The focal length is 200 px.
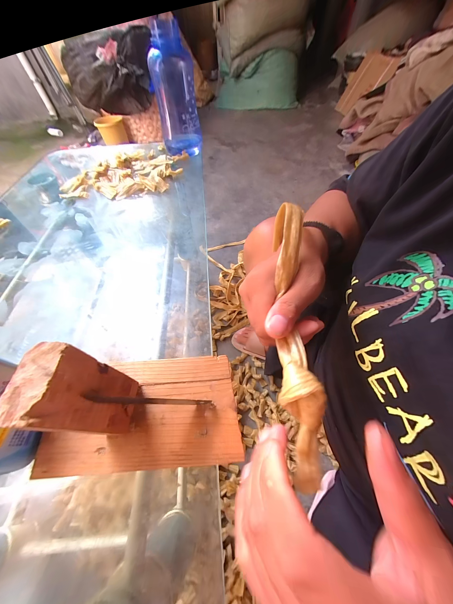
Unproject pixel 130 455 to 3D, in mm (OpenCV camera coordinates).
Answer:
(-77, 123, 159)

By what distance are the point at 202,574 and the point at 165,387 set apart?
0.498 m

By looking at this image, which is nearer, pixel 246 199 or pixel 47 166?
pixel 47 166

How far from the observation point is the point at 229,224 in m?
1.123

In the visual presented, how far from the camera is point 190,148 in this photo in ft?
1.898

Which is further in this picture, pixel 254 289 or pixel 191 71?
pixel 191 71

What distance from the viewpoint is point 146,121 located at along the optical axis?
141.9 cm

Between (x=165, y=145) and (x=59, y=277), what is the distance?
1.570ft

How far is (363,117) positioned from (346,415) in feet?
7.735

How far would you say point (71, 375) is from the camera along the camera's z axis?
4.55 inches

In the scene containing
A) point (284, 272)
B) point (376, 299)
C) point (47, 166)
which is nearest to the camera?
point (284, 272)

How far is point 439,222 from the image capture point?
0.166 m

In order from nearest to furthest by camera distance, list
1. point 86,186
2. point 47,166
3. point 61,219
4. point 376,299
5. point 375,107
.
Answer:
point 376,299, point 61,219, point 86,186, point 47,166, point 375,107

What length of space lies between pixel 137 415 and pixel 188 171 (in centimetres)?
56.1

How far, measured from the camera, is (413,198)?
0.182 m

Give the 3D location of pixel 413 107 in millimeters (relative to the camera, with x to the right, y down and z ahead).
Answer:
(1121, -1165, 1192)

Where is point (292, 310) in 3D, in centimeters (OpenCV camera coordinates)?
(5.0, 0.6, 15.1)

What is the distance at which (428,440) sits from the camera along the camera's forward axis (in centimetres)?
14.7

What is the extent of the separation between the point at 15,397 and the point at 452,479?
0.268 metres

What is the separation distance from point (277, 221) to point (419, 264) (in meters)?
0.147

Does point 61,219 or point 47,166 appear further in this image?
point 47,166

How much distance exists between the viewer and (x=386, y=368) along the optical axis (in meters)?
0.183

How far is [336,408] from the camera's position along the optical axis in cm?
27.0
